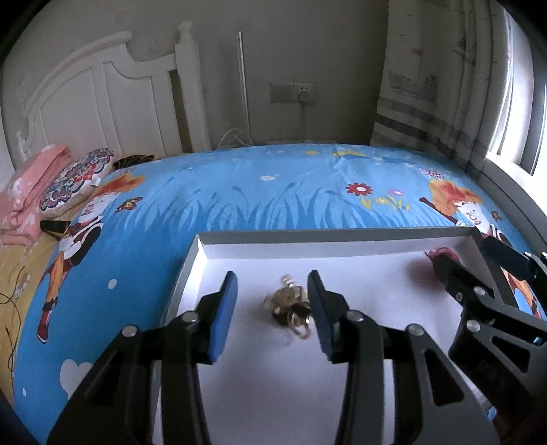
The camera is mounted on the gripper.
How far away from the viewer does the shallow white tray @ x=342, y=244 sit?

170 mm

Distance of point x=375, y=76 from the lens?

630 mm

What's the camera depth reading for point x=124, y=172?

349 mm

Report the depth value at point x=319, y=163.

324 mm

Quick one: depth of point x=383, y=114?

533 mm

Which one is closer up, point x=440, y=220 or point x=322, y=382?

Point x=322, y=382

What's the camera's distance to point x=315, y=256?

178 mm

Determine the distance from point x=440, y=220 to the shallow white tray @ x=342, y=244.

174 mm

